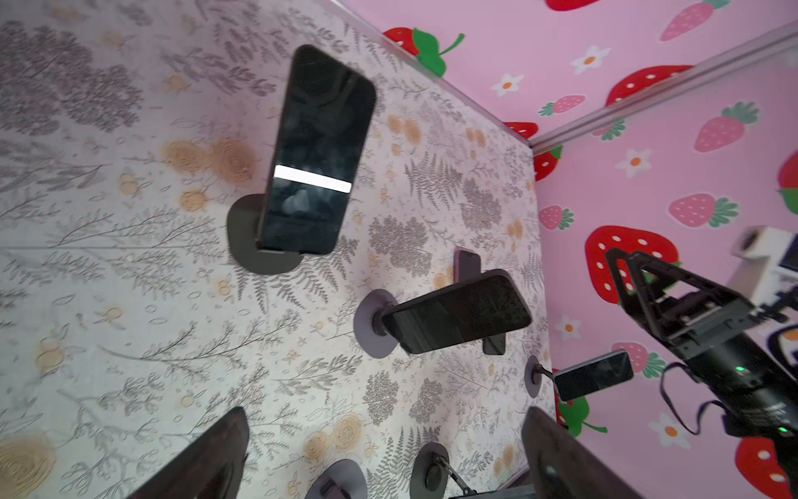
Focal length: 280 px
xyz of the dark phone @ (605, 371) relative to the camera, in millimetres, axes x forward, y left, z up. (537, -417, -203)
